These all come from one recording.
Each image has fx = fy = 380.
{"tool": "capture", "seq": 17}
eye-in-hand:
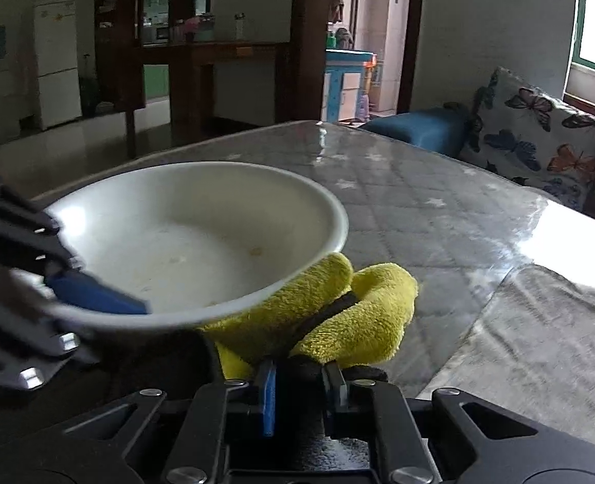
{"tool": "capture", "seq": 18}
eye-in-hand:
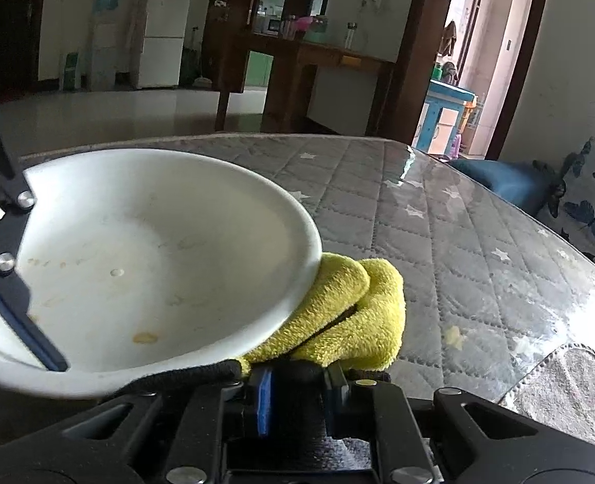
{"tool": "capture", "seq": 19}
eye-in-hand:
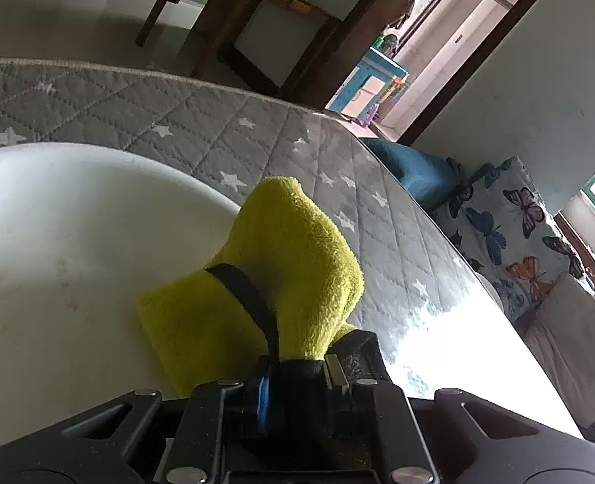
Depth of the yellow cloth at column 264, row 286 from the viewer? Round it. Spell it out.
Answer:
Fifteen centimetres
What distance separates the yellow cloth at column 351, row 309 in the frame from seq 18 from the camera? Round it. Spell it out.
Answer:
Fifteen centimetres
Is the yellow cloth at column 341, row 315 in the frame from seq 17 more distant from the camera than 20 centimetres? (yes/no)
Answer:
No
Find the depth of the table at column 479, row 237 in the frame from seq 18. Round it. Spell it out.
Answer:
Thirty-seven centimetres
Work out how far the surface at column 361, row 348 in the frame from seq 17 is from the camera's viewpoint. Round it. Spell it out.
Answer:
Fourteen centimetres
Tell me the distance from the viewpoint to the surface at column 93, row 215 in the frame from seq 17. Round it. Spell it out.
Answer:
Twenty-seven centimetres
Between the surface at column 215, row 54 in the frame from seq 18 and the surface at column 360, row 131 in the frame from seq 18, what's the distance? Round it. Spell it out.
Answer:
Two hundred twenty-eight centimetres
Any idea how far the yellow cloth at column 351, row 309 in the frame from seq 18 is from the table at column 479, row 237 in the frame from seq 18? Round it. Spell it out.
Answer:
Twenty-eight centimetres
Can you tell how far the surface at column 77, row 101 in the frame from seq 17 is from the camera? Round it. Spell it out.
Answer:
Three hundred forty-one centimetres
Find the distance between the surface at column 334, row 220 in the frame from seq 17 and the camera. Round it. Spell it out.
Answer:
Twenty-four centimetres
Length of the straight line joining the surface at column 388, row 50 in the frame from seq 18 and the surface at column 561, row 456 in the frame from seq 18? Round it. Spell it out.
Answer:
Two hundred fifty-eight centimetres
